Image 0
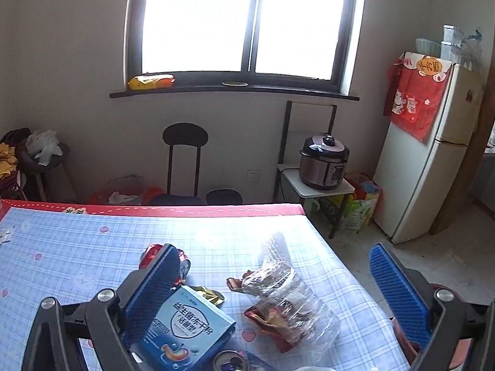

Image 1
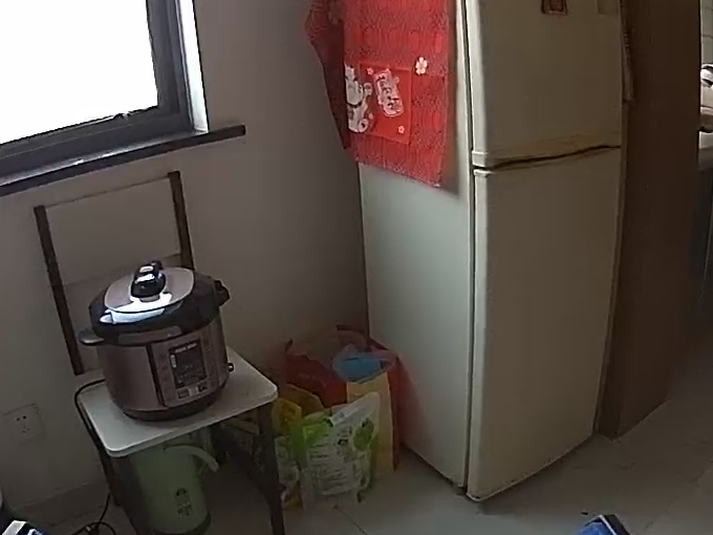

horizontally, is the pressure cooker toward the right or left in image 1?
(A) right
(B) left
B
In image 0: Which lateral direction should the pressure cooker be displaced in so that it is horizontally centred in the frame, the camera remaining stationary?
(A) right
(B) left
B
